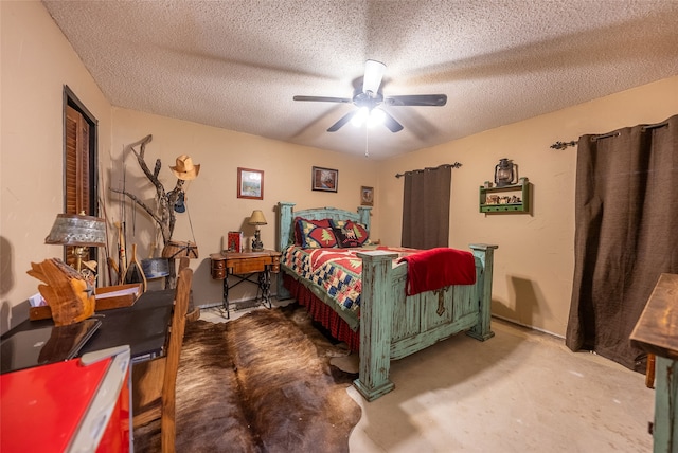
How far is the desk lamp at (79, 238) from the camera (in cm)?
112.7
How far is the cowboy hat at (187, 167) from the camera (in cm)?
247.1
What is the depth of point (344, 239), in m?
3.395
